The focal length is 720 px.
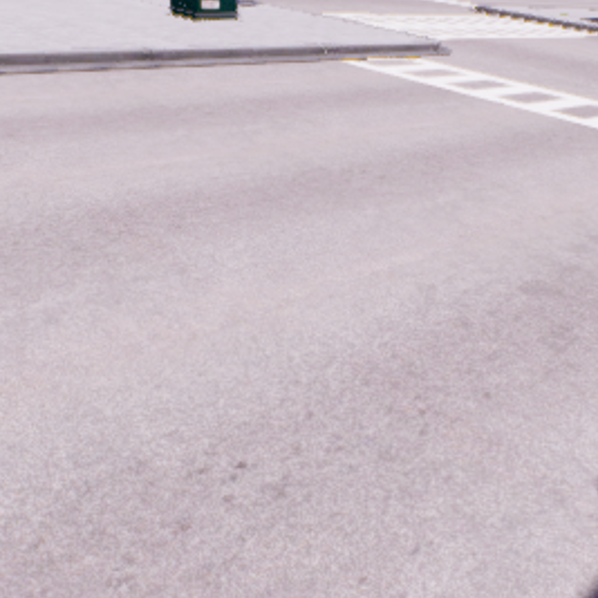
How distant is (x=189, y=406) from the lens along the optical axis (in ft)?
15.1

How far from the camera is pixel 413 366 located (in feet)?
17.0

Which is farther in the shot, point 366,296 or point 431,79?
point 431,79

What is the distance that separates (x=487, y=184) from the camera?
9535mm

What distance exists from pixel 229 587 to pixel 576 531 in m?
1.88

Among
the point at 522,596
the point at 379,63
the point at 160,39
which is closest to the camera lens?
the point at 522,596

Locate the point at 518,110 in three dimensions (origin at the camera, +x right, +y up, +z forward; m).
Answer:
(4.49, 3.78, 14.42)

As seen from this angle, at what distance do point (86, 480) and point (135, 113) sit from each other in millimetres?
8546

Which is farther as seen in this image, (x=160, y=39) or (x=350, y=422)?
(x=160, y=39)

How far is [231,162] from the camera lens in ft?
31.2

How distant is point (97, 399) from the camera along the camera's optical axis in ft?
15.1

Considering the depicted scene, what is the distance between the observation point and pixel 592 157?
37.4ft

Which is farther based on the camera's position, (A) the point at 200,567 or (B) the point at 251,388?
(B) the point at 251,388

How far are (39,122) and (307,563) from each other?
8759mm

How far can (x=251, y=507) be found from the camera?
3.79 m

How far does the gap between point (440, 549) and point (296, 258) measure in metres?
3.74

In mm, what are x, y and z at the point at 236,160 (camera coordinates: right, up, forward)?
(-777, 1791, 9623)

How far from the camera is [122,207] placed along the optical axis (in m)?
7.73

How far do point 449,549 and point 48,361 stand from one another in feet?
9.66

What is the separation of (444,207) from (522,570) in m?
5.68

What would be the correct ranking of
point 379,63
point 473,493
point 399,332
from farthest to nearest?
point 379,63 → point 399,332 → point 473,493

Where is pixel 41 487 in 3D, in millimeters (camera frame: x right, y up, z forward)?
(-1341, -1003, 3861)

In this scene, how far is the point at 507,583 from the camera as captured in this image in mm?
3382
